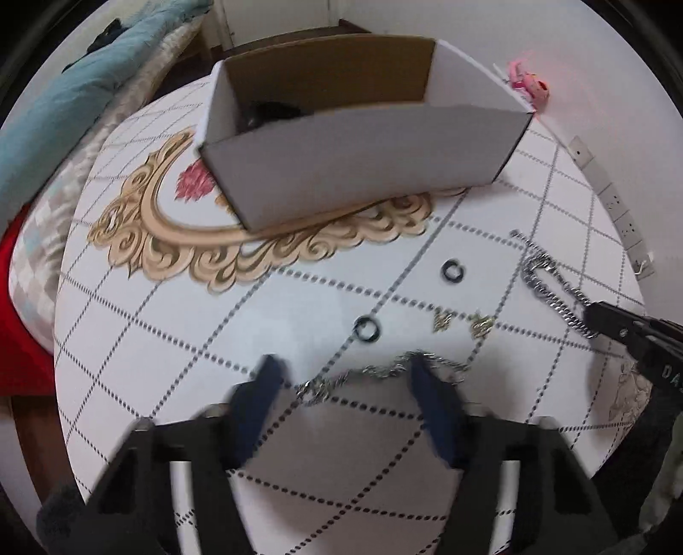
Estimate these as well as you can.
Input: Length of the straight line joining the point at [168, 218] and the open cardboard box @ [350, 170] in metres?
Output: 0.135 meters
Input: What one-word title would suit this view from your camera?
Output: Jewelry
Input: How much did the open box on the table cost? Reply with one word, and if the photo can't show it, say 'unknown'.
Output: Unknown
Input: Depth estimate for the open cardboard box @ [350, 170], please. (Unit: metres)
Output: 0.121 meters
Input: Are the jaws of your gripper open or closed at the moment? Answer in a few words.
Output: Open, with a gap between
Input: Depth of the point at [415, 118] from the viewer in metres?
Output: 0.095 meters
